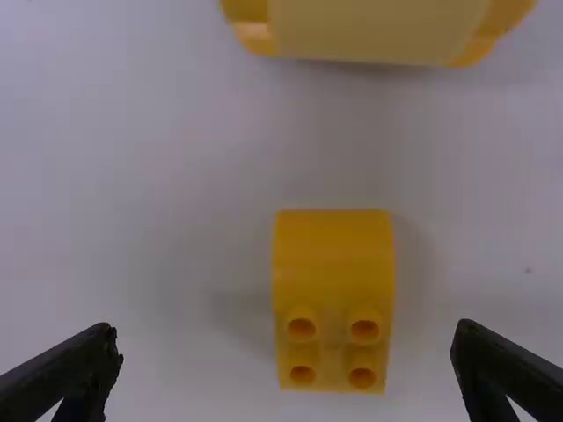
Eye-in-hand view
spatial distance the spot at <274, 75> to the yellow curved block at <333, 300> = 5.9 centimeters
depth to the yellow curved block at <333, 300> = 8.5 centimeters
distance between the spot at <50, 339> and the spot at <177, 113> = 10.8 centimeters
